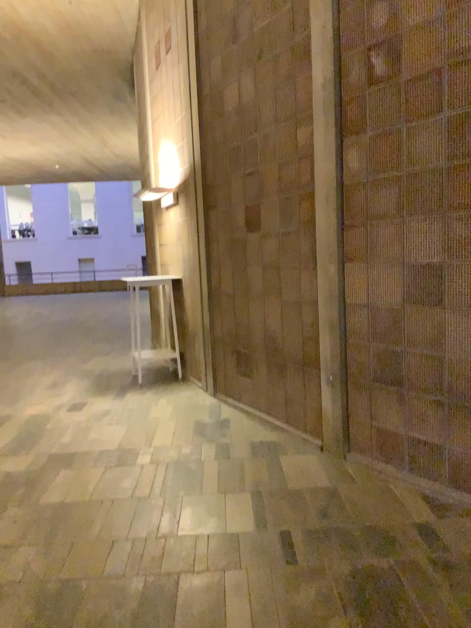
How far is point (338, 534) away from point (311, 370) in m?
1.30

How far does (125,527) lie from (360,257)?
6.78ft

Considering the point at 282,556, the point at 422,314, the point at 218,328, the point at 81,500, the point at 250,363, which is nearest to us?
the point at 282,556

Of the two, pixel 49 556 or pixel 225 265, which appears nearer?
pixel 49 556

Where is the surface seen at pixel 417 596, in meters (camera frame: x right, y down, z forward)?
(0.75, 1.18, 2.14)

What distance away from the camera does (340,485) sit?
3.19 metres

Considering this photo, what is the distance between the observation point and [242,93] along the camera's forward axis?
13.9 feet

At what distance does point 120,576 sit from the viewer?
2.37m

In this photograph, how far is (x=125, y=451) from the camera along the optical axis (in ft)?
12.8

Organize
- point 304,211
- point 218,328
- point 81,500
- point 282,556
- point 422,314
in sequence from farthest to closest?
1. point 218,328
2. point 304,211
3. point 81,500
4. point 422,314
5. point 282,556

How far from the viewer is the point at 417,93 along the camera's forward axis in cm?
281

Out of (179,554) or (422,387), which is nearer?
(179,554)

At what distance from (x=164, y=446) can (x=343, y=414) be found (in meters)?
1.39

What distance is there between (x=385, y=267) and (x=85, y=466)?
2.41m

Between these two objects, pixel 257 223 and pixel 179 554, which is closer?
pixel 179 554

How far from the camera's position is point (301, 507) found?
293 cm

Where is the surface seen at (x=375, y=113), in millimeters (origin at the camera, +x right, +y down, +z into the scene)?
(818, -1128, 3035)

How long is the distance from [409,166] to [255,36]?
189cm

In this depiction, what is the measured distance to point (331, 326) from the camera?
3.47 metres

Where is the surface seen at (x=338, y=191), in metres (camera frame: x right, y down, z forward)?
(0.67, -0.74, 3.35)

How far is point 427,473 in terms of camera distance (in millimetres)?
2988

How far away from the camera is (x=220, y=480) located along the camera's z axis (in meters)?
3.32

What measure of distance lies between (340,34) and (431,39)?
0.66m
